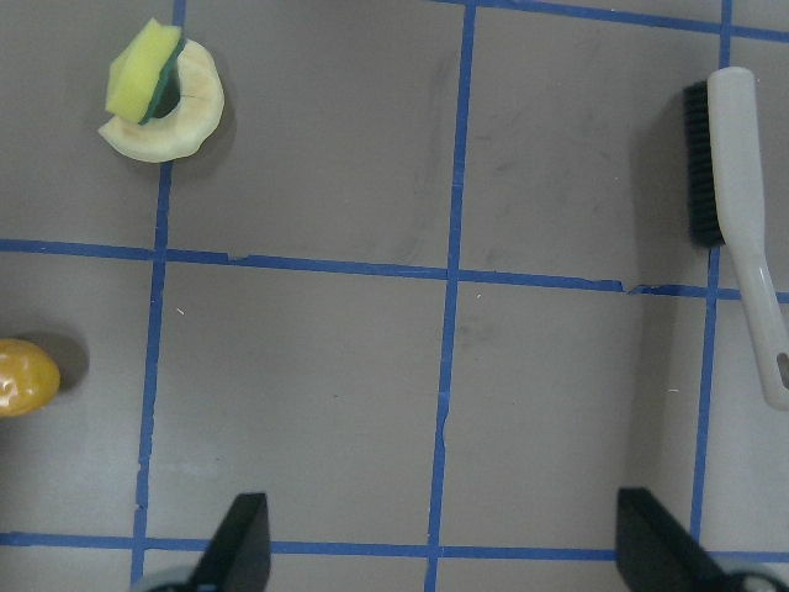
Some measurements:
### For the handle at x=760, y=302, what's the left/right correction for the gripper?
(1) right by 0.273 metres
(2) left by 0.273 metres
1

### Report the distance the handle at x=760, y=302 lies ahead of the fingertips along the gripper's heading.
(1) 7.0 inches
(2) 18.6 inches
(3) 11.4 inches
3

